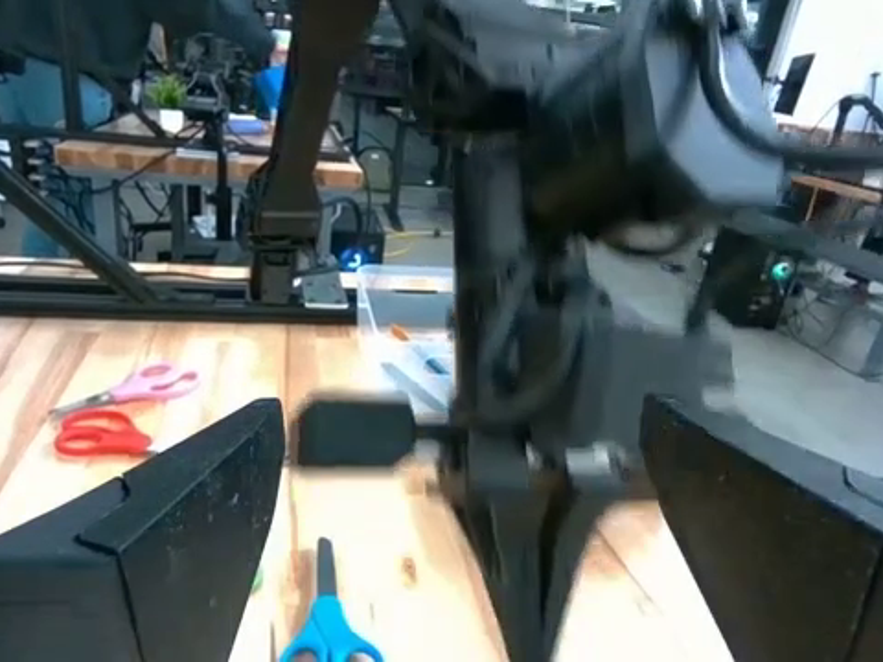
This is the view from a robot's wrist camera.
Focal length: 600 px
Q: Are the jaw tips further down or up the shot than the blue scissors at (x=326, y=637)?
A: up
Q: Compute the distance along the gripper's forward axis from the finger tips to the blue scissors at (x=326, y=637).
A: around 14.0 cm
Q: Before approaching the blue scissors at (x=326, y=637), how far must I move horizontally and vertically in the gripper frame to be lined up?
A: 6.1 cm left, 20.7 cm down
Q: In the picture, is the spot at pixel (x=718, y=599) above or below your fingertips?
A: below
